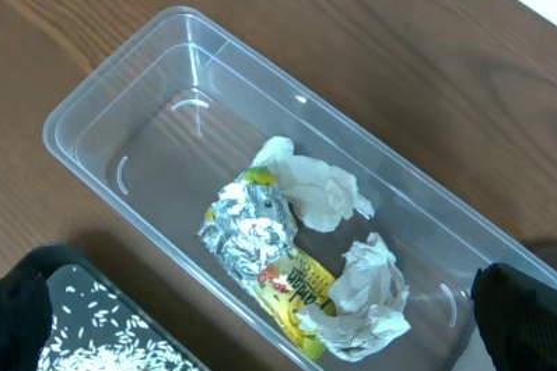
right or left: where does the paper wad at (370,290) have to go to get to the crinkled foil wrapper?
Left

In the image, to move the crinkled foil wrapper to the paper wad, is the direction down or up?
Down

